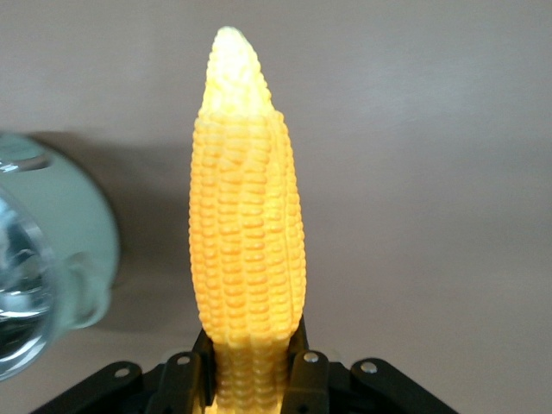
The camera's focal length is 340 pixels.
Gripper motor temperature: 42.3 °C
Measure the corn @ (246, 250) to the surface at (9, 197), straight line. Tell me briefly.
About 26.9cm apart.
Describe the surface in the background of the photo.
A plain, smooth grey surface
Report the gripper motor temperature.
The gripper motor temperature is 42.3 °C.
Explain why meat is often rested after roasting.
Resting lets the juices settle back into the meat so that fewer run out when it is cut.
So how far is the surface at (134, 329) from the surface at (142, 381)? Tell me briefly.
approx 38.6cm
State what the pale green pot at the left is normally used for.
Cooking food
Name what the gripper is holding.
A yellow ear of corn
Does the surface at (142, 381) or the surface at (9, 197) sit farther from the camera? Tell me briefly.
The surface at (9, 197).
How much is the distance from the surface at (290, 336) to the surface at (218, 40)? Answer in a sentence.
I get 11.4cm.
